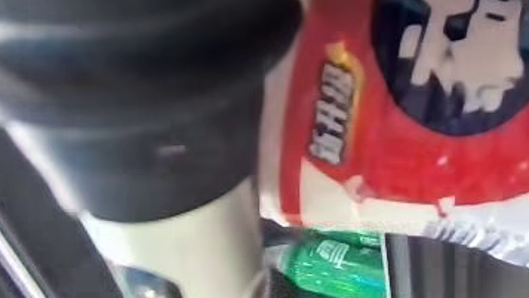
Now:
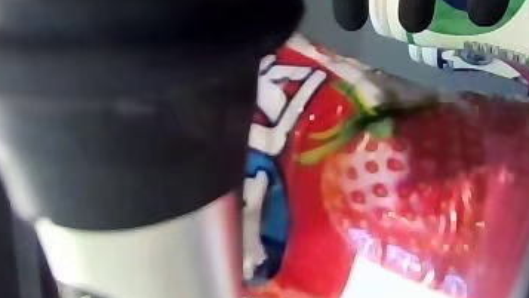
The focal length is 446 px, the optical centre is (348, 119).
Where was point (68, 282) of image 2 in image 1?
on the gripper
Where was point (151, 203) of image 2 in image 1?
on the gripper
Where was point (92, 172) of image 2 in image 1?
on the gripper
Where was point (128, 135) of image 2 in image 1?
on the gripper
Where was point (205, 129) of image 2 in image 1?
on the gripper
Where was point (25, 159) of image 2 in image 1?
on the gripper
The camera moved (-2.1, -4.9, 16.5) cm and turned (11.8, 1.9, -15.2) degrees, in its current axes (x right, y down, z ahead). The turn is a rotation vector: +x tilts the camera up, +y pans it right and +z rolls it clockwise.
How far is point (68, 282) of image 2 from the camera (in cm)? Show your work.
Match in image 1: it moves with the camera, so can't triangulate
Depth by eye ≈ 7.5 cm
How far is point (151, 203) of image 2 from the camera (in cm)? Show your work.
Match in image 1: it moves with the camera, so can't triangulate
Depth by eye ≈ 6.9 cm
